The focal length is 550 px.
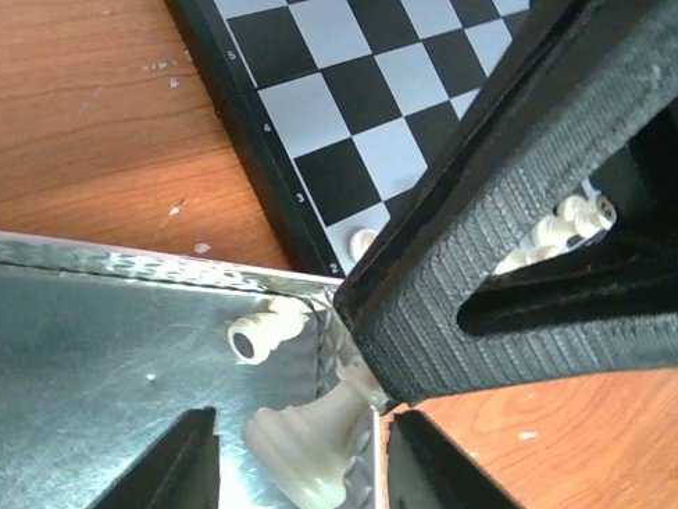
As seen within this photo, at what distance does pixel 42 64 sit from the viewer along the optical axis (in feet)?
0.64

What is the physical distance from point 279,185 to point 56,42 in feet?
0.34

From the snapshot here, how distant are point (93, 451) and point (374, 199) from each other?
146 millimetres

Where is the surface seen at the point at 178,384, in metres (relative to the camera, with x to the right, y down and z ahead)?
(-0.059, 0.047, 0.195)

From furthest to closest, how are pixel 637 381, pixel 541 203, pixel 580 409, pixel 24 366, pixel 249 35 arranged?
pixel 637 381 → pixel 580 409 → pixel 249 35 → pixel 24 366 → pixel 541 203

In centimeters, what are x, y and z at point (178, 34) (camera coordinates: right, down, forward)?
(-6.9, -9.4, 22.6)

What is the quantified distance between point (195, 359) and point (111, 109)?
4.05 inches

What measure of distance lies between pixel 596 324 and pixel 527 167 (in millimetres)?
26

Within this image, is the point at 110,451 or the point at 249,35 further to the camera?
the point at 249,35

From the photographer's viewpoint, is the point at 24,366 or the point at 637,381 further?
the point at 637,381

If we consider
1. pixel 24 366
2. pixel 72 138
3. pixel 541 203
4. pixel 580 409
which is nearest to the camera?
pixel 541 203

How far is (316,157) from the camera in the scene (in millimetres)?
228

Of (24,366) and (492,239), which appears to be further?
(24,366)

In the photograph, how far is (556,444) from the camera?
0.927 ft

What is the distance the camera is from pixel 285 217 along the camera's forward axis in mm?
217

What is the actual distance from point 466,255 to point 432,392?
2.3 centimetres

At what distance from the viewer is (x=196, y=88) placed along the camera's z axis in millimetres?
225

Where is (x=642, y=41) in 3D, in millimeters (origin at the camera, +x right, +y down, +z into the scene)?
(37, -26, 68)

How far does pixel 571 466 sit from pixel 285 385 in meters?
0.17

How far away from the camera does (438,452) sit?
77mm

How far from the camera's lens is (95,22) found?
209mm

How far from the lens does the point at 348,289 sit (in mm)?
95

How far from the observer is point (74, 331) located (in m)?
0.18
